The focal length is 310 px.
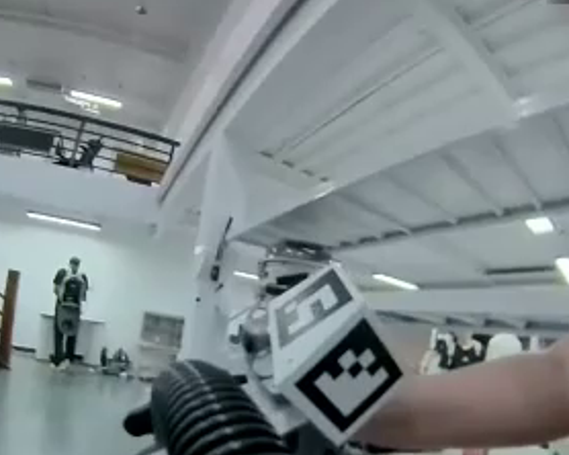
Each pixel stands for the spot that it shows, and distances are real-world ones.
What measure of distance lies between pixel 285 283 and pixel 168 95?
7197mm

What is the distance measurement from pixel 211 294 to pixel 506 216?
164.0 cm

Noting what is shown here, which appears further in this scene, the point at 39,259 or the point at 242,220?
the point at 39,259

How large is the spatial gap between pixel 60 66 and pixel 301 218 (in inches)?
288.37

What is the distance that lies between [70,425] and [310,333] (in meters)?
2.760

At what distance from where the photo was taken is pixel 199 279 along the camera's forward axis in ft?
6.408

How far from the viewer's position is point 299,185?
3.262 meters

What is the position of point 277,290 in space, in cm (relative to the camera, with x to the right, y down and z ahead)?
(-2.4, 23.3, 115.4)

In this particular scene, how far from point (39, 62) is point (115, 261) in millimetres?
4935

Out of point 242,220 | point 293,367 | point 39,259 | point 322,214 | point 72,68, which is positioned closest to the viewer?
point 293,367

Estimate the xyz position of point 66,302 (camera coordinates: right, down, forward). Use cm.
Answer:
(-305.7, 93.0, 358.3)

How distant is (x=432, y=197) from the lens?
1.217 meters

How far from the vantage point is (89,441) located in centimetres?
156.4

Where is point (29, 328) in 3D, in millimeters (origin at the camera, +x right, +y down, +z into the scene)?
(-4111, 1453, 3759)

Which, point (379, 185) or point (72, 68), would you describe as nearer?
point (379, 185)

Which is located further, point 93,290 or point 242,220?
point 93,290

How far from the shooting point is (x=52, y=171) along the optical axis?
3838 mm

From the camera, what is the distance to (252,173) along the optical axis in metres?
2.380

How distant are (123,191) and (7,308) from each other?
2.391m

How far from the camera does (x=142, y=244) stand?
212.38 inches

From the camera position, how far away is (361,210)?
140.7cm

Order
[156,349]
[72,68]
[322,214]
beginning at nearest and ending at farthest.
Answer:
[322,214] → [156,349] → [72,68]

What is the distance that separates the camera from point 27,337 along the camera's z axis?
370.5 centimetres
